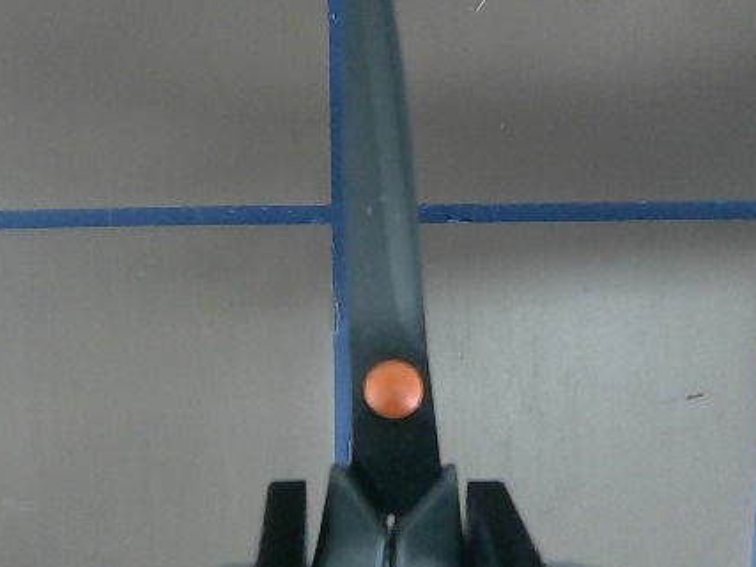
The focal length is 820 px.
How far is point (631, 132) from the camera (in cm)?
43.3
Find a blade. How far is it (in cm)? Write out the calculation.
Position in the image: (393, 450)
Edges: (343, 211), (416, 206)
Span in pixels = √((416 - 343)² + (211 - 206)²) = 73 px
Real span ≈ 1.2 cm
Depth = focal length · real span / span in pixels = 820 · 1.2 / 73 = 13.5 cm
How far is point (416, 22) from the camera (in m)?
0.424
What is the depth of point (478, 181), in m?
0.435
